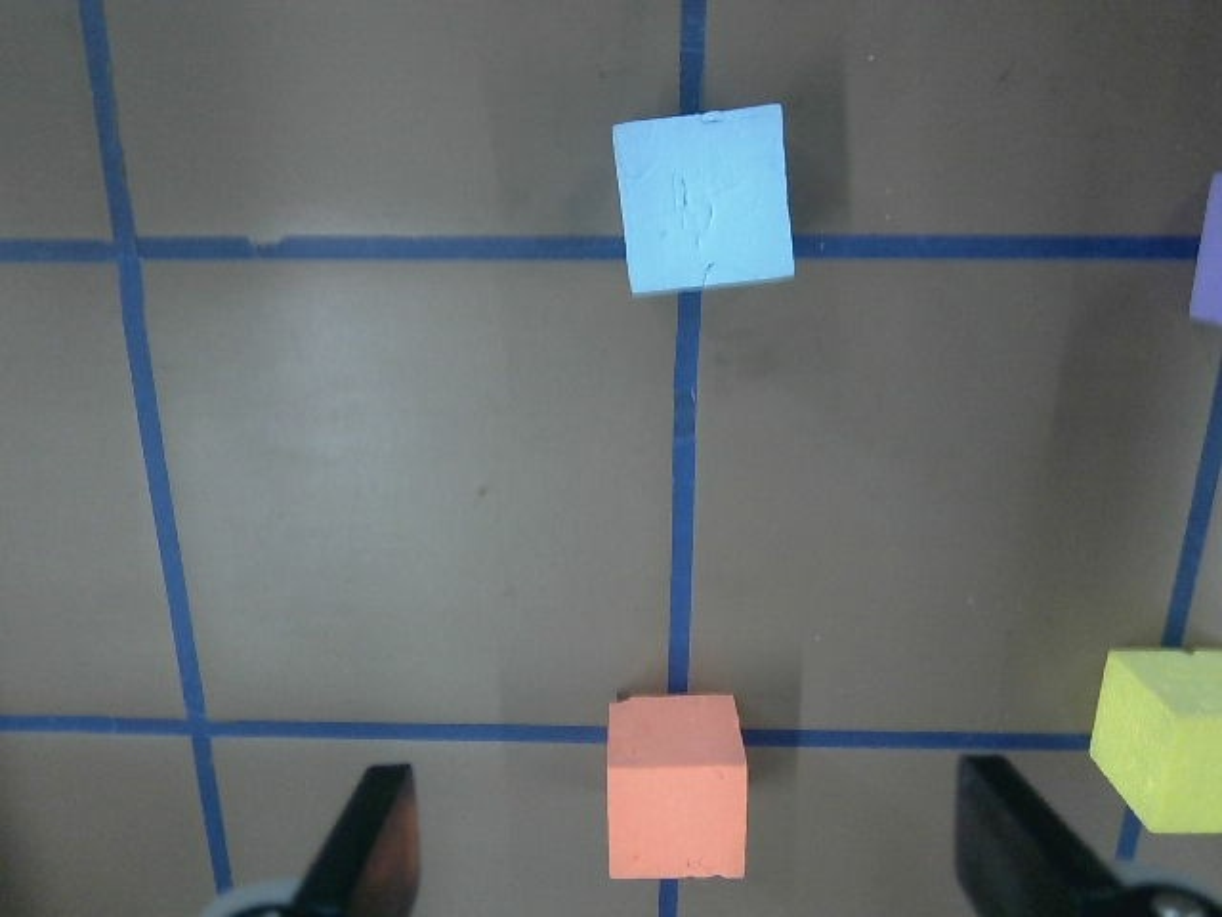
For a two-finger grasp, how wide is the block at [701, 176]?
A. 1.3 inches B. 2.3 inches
B.
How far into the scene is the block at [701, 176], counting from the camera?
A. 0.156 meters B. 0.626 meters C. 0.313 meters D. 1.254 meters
C.
